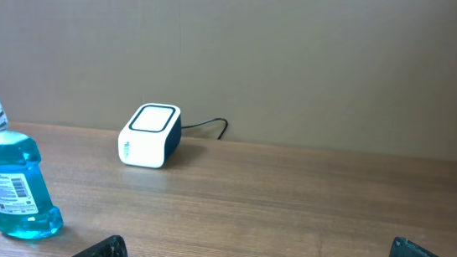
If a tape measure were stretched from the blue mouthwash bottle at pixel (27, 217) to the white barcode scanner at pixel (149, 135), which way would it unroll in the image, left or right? right
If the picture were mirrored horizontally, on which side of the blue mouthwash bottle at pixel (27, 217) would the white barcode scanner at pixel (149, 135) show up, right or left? left
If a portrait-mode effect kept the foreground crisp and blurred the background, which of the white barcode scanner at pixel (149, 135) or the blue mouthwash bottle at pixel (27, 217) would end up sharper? the blue mouthwash bottle
